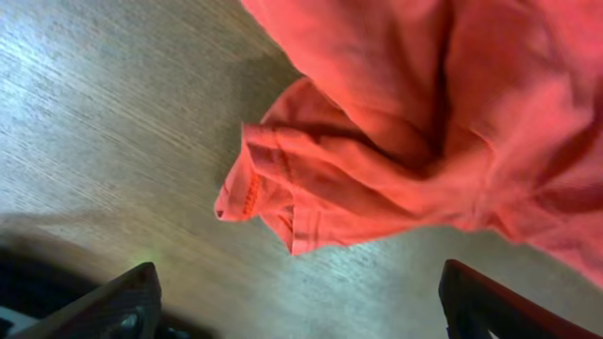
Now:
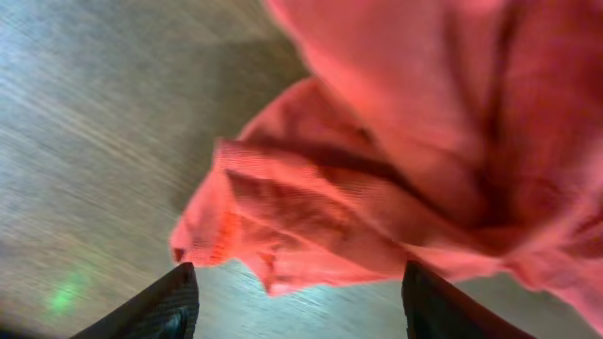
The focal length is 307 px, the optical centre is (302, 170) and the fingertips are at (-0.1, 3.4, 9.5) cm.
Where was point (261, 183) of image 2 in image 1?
[272, 150]
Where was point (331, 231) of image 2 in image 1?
[325, 184]
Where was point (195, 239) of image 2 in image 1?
[230, 198]
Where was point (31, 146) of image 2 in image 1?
[123, 142]
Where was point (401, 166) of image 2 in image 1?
[364, 130]
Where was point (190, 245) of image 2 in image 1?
[227, 204]
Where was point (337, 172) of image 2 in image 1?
[322, 138]
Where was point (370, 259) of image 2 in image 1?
[355, 204]
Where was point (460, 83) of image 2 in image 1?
[405, 69]
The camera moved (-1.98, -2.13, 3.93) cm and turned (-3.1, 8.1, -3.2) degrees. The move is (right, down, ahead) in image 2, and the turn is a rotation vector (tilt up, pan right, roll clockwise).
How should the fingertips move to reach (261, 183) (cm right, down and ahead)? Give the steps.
Same point in image 1: (272, 150)
Lens distortion: small
With the camera's turn undone = (272, 150) rotated by (3.1, -8.1, 3.2) degrees = (229, 130)
Shift in y = 130 - 183 = -53 px
Pixels from centre = 130 - 170 = -40 px
Depth = (focal length · move down - pixels from centre · move ahead) / shift = (307 · (-2.13) - (-40) · 3.93) / (-53) = (-653.91 - (-157.2)) / (-53) = -496.71 / (-53) = 9.4 cm
Right of the camera = (x - centre x) · depth / focal length = (261 - 302) · 9.4 / 307 = -1.3 cm
Down from the camera = (y - centre y) · depth / focal length = (183 - 170) · 9.4 / 307 = 0.4 cm
From the fingertips = (right, down, depth) - fingertips = (-1.3, 0.4, 9.4) - (-0.1, 3.4, 9.5) = (-1.2, -3.0, -0.1) cm
Between the fingers? no
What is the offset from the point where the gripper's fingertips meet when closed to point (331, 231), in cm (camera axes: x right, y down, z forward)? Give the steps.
Same point in image 1: (325, 184)
Lens distortion: small
With the camera's turn undone = (325, 184) rotated by (3.1, -8.1, 3.2) degrees = (281, 167)
Shift in y = 167 - 231 = -64 px
Pixels from centre = 167 - 170 = -3 px
Depth = (focal length · move down - pixels from centre · move ahead) / shift = (307 · (-2.13) - (-3) · 3.93) / (-64) = (-653.91 - (-11.79)) / (-64) = -642.12 / (-64) = 10.0 cm
Right of the camera = (x - centre x) · depth / focal length = (331 - 302) · 10.0 / 307 = 0.9 cm
Down from the camera = (y - centre y) · depth / focal length = (231 - 170) · 10.0 / 307 = 2.0 cm
From the fingertips = (right, down, depth) - fingertips = (0.9, 2.0, 10.0) - (-0.1, 3.4, 9.5) = (1.0, -1.4, 0.5) cm
Between the fingers? maybe
